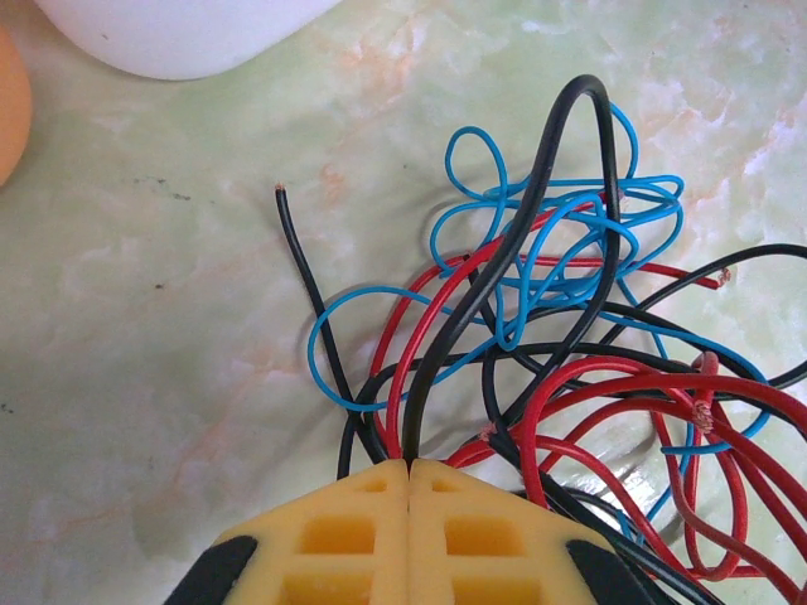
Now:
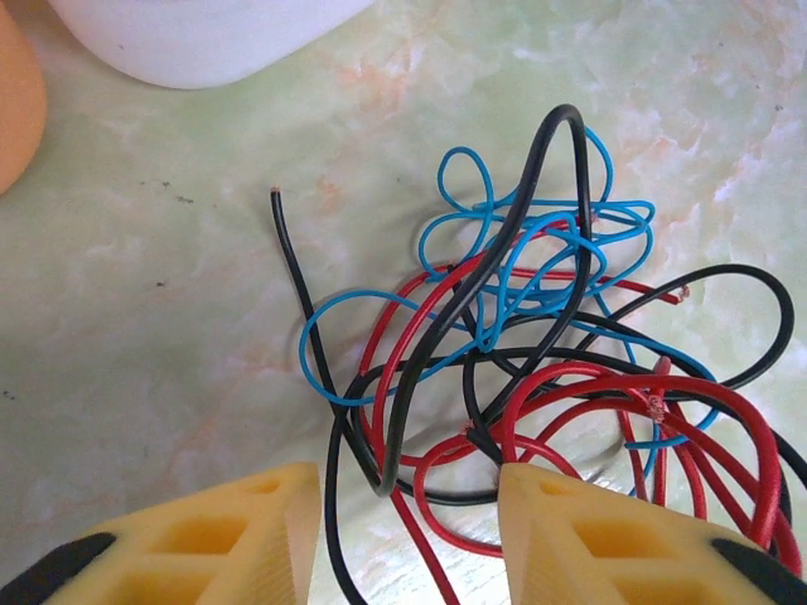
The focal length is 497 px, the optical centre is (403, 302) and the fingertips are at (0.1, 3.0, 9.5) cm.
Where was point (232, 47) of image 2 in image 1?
[225, 33]
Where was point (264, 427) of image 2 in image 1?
[272, 433]
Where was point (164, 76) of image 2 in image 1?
[154, 67]
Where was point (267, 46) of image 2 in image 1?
[262, 30]
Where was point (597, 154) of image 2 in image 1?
[620, 127]
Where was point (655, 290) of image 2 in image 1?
[690, 274]
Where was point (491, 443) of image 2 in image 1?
[511, 446]
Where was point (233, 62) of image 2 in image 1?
[227, 49]
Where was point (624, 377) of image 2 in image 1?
[664, 376]
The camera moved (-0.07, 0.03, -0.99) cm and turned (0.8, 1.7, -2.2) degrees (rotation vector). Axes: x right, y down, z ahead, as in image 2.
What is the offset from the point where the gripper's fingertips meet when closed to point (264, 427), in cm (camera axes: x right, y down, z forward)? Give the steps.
In image 1: (272, 433)
Lens distortion: small, but there's too little parallax to triangulate reliably
Depth by eye ≈ 16.0 cm
Right of the camera = (x − centre x) × depth / focal length = (264 − 403) × 16.0 / 497 = -4.5 cm
Down from the camera = (y − centre y) × depth / focal length = (427 − 302) × 16.0 / 497 = 4.0 cm
Offset = (right, down, depth) − fingertips = (-4.5, 4.0, 16.0) − (0.1, 3.0, 9.5) = (-4.6, 1.0, 6.5) cm
Between the fingers? no
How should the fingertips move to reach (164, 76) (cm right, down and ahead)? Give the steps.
In image 1: (154, 67)
Lens distortion: small
Without the rotation = (154, 67) rotated by (-0.8, -1.7, 2.2) degrees = (146, 62)
Shift in x = 146 − 164 = -18 px
Pixels from centre = 146 − 403 = -257 px
Depth = (focal length × move right − pixels from centre × move ahead) / shift = (497 × (-0.07) − (-257) × (-0.99)) / (-18) = (-34.79 − 254.43) / (-18) = -289.22 / (-18) = 16.1 cm
Right of the camera = (x − centre x) × depth / focal length = (164 − 403) × 16.1 / 497 = -7.7 cm
Down from the camera = (y − centre y) × depth / focal length = (76 − 302) × 16.1 / 497 = -7.3 cm
Offset = (right, down, depth) − fingertips = (-7.7, -7.3, 16.1) − (0.1, 3.0, 9.5) = (-7.8, -10.3, 6.6) cm
Between the fingers? no
